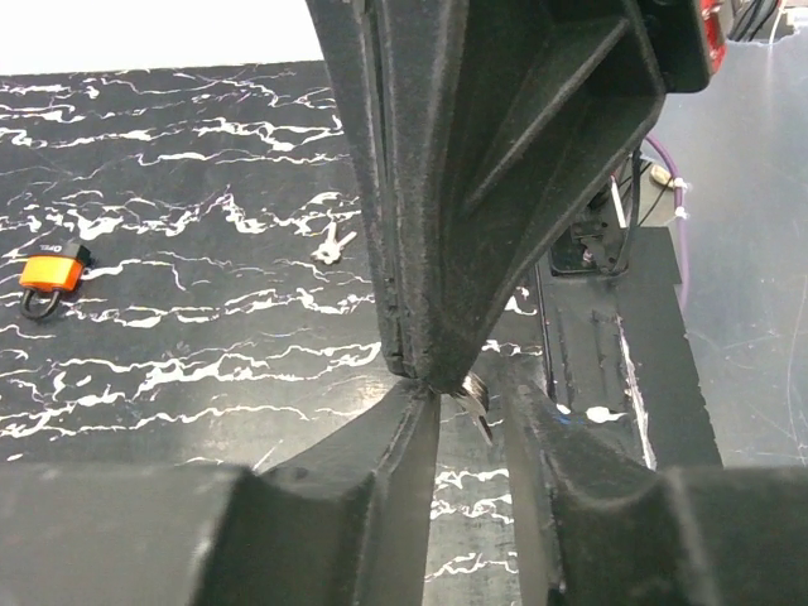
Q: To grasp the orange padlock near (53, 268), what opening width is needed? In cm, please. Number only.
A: 4.6
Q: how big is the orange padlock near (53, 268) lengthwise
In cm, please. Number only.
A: 7.6
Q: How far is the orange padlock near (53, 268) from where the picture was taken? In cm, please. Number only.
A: 47.5
